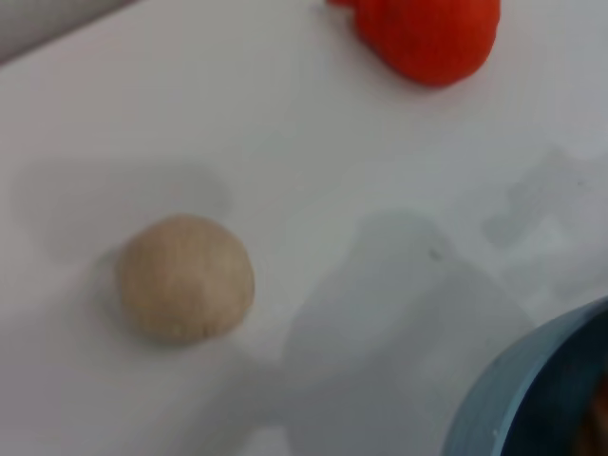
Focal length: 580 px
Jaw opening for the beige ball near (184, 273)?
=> 61 mm
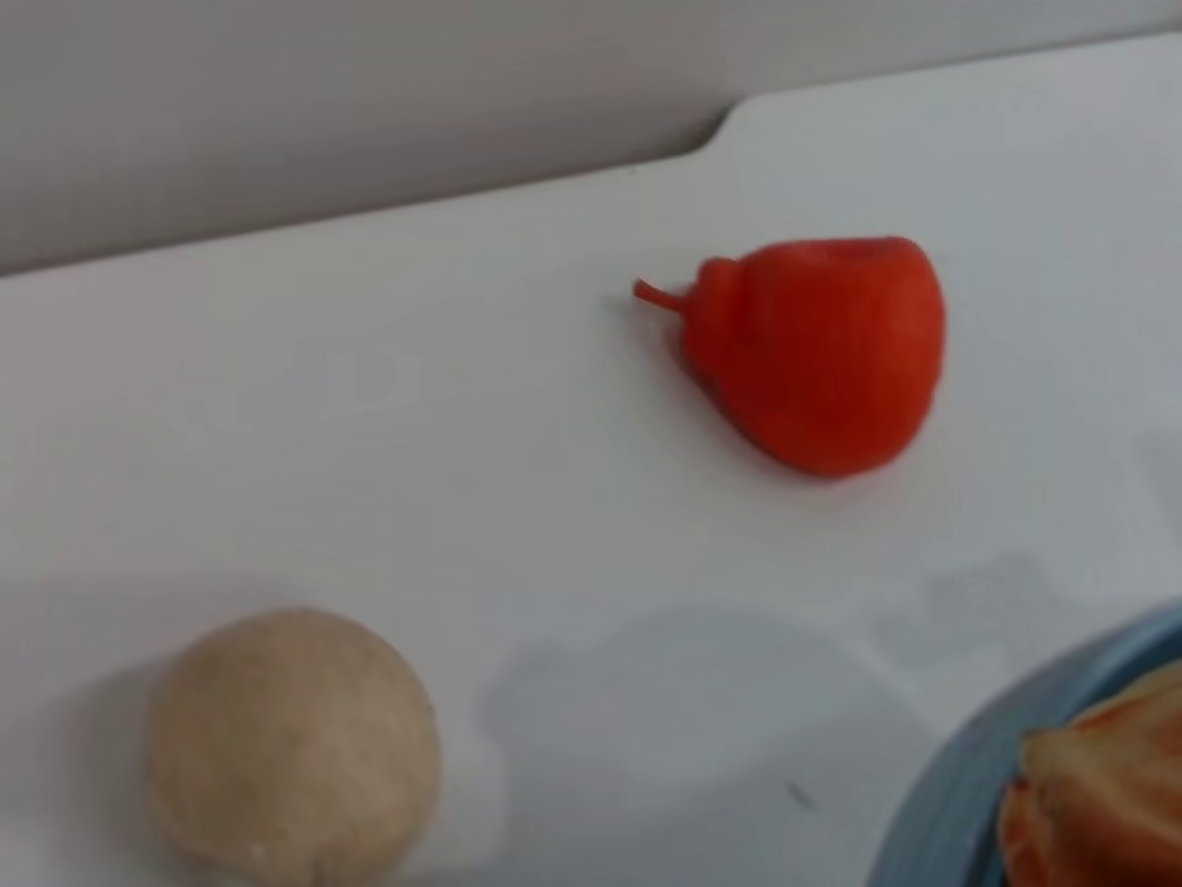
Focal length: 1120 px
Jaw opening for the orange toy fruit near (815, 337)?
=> 76 mm
